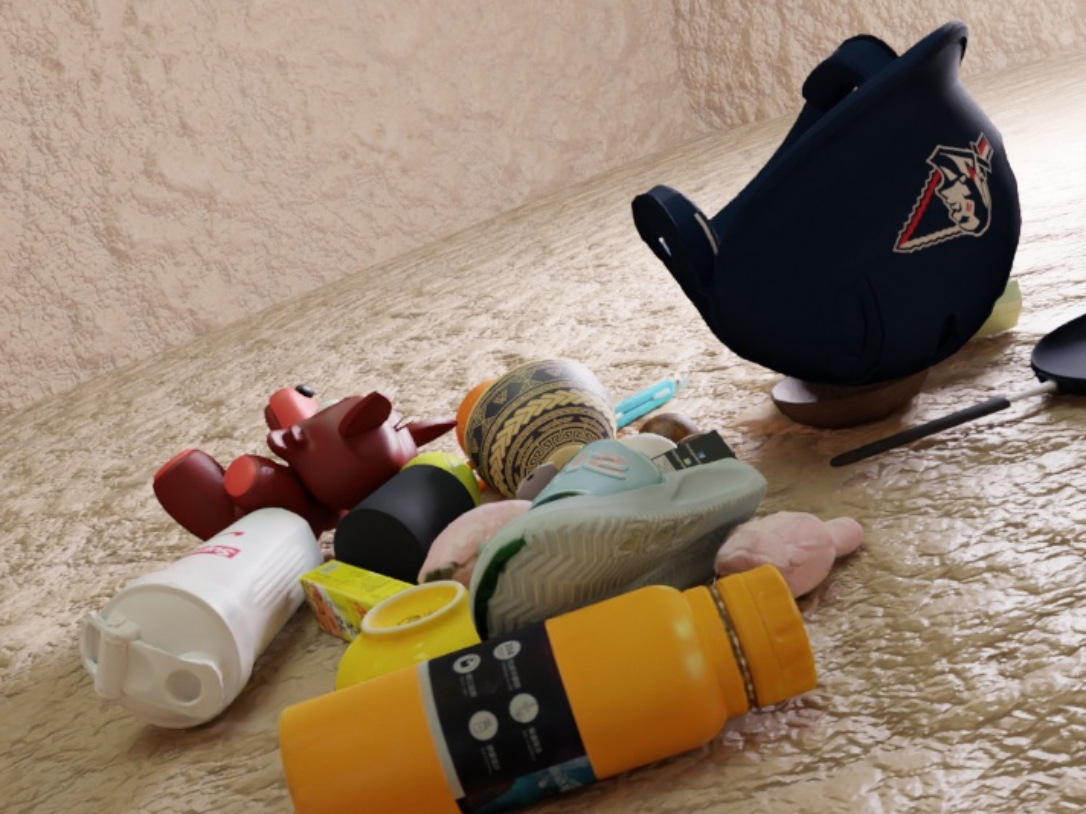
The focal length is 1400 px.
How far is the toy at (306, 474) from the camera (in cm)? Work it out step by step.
Edge pixels: (153, 488), (454, 423)
Physical size across the line of sight ≈ 23.5 cm
Size in pixels = √((454 - 153)² + (488 - 423)²) = 308 px
Distance from the camera = focal length · physical size / size in pixels = 1400 · 23.5 / 308 = 106.8 cm
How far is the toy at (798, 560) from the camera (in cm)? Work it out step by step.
Edge pixels: (728, 536), (856, 550)
Physical size across the line of sight ≈ 6.9 cm
Size in pixels = √((856 - 728)² + (550 - 536)²) = 129 px
Distance from the camera = focal length · physical size / size in pixels = 1400 · 6.9 / 129 = 74.9 cm
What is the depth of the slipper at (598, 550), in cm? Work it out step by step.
Edge pixels: (475, 562), (766, 488)
Physical size across the line of sight ≈ 15.7 cm
Size in pixels = √((766 - 475)² + (562 - 488)²) = 300 px
Distance from the camera = focal length · physical size / size in pixels = 1400 · 15.7 / 300 = 73.3 cm
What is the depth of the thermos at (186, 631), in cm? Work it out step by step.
Edge pixels: (95, 692), (322, 557)
Physical size across the line of sight ≈ 17.1 cm
Size in pixels = √((322 - 95)² + (692 - 557)²) = 264 px
Distance from the camera = focal length · physical size / size in pixels = 1400 · 17.1 / 264 = 90.7 cm
